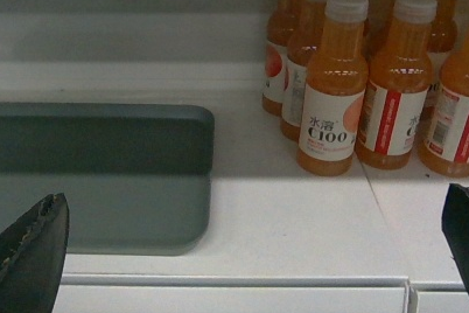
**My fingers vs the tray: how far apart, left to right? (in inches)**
Left 2.9 in.

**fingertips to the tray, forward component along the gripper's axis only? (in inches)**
11.1 in.

